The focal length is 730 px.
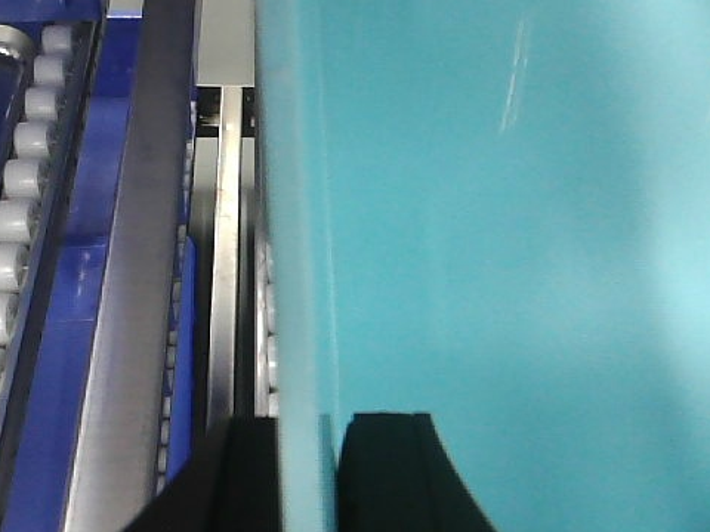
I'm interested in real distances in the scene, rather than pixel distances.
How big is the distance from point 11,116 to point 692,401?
46.8cm

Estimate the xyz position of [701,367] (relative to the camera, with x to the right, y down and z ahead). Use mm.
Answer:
(91, 27, 200)

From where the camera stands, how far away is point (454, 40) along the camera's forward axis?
0.228 meters

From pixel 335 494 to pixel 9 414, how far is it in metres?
0.353

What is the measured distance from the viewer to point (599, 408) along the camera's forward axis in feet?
0.666

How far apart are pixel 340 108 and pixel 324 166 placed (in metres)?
0.020

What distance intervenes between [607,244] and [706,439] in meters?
0.057

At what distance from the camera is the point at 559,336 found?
20.5 centimetres

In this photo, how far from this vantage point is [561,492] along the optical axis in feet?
0.668

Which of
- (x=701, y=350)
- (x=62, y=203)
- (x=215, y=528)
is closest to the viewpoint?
(x=215, y=528)

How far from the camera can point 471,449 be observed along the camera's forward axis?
0.209 metres

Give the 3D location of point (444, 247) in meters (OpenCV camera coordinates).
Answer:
(0.027, -0.006, 0.221)

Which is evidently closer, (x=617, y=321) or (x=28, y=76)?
(x=617, y=321)

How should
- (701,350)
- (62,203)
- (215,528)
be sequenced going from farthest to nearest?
(62,203) > (701,350) > (215,528)

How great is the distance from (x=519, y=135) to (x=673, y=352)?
0.073 m

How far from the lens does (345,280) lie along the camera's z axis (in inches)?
8.90

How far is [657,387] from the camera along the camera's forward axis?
201mm

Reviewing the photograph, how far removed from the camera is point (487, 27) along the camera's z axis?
22.3 cm

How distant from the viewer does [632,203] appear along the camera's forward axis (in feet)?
0.671

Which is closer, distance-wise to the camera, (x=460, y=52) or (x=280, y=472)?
(x=280, y=472)

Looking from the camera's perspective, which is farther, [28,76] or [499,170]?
[28,76]

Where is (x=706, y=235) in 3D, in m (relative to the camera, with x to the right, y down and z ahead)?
(0.093, -0.008, 0.202)

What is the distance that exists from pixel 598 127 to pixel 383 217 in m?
0.067
